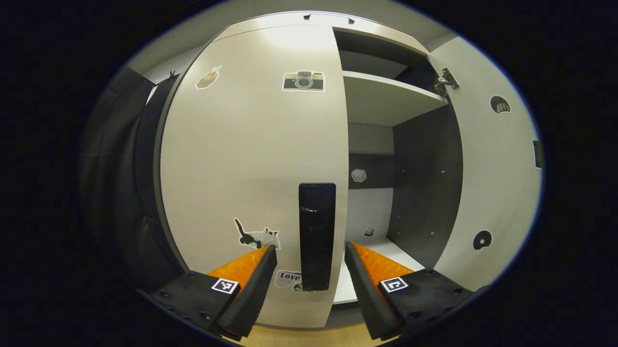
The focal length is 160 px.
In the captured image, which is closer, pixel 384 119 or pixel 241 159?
pixel 241 159

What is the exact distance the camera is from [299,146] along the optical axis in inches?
6.49

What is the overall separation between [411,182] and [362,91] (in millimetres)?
317

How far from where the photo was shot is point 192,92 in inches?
6.25

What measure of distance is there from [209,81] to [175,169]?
0.531 ft

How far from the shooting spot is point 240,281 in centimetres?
7.1

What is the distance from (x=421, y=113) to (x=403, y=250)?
453 mm

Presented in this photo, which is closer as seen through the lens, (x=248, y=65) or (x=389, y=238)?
(x=248, y=65)

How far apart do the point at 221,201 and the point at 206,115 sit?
5.25 inches

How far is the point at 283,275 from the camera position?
17.2cm

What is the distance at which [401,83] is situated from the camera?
0.654ft

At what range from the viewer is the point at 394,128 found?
45.9cm

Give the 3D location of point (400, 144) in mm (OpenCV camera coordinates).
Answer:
(305, -113, 435)

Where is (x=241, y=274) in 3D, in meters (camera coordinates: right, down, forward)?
(-0.047, 0.080, 0.081)

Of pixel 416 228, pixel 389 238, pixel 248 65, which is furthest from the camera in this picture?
pixel 389 238

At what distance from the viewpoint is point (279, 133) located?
164 millimetres

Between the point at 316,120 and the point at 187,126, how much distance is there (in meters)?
0.186

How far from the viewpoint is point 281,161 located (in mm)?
165

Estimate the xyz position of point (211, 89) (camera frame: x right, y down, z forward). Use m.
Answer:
(-0.141, -0.142, 0.160)

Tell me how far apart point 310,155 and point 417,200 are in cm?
36.1

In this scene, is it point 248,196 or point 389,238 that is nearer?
point 248,196

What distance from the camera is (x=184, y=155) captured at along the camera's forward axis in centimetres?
16.5

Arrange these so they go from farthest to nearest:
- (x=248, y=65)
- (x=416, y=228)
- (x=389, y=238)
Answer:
(x=389, y=238) > (x=416, y=228) > (x=248, y=65)
